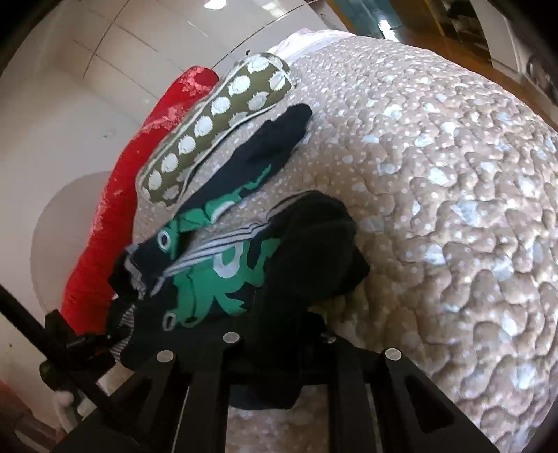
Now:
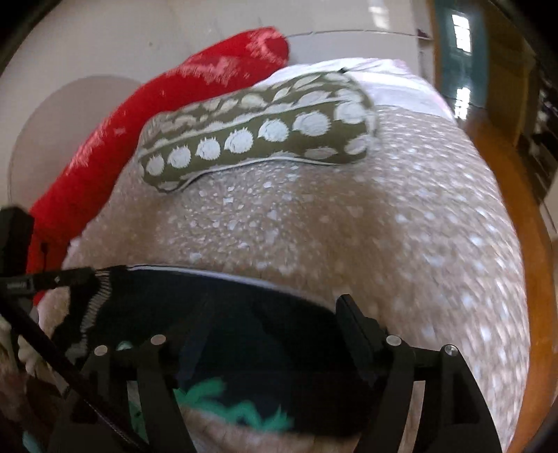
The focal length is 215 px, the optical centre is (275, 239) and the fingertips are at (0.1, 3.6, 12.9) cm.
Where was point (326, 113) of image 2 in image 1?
[243, 74]
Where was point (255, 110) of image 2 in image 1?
[203, 104]
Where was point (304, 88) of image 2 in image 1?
[227, 74]
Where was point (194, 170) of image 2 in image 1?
[184, 168]
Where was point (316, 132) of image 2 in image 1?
[244, 87]
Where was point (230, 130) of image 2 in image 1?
[194, 123]
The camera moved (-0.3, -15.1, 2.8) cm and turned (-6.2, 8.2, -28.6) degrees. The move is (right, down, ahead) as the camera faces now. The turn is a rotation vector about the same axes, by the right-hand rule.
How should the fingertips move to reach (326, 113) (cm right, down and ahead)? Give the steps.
In image 1: (243, 74)
Lens distortion: too large to triangulate
Depth by eye ≈ 20.8 cm
Right of the camera ≈ 5.7 cm
Down from the camera ≈ -14.3 cm
Offset = (right, down, depth) - fingertips = (5.7, -14.3, 20.8) - (0.1, 3.6, 12.9) = (5.6, -17.9, 7.9) cm
Between the fingers? no
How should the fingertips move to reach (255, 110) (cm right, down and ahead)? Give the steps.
In image 1: (203, 104)
Lens distortion: too large to triangulate
Depth by eye ≈ 25.2 cm
Right of the camera ≈ -2.8 cm
Down from the camera ≈ -17.6 cm
Offset = (right, down, depth) - fingertips = (-2.8, -17.6, 25.2) - (0.1, 3.6, 12.9) = (-2.9, -21.2, 12.3) cm
Between the fingers? no
